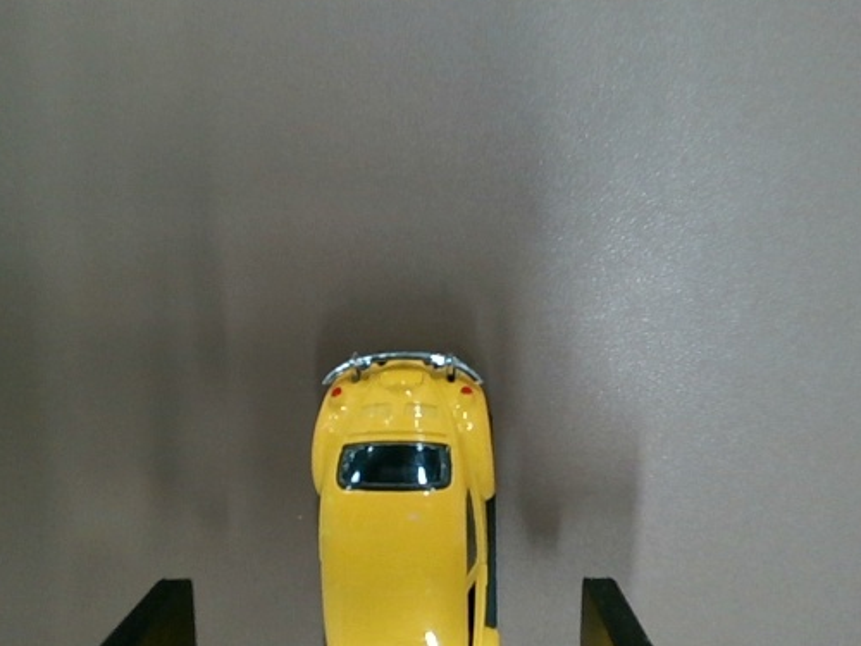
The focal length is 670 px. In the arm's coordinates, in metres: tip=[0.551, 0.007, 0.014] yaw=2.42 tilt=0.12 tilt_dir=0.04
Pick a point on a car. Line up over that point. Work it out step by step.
Car: pixel (407, 559)
Spot straight below the gripper: (388, 592)
Gap right in the picture: about 0.007 m
Gap up in the picture: about 0.015 m
Picture right, in the arm's axes = (cos(yaw), sin(yaw)) = (cos(2.42), sin(2.42)) = (-0.751, 0.661)
Picture up, in the arm's axes = (-sin(yaw), cos(yaw)) = (-0.661, -0.751)
Move = gap right * picture right + gap up * picture up = 0.007 * (-0.751, 0.661) + 0.015 * (-0.661, -0.751) = (-0.015, -0.007) m
Target = tip + move = (0.551, 0.007) + (-0.015, -0.007) = (0.536, 0.000) m
Distance to move = sqrt((-0.015)^2 + (-0.007)^2) = 0.017 m
Lined up before the move (within 0.02 m)? 0.017 < 0.02, so yes
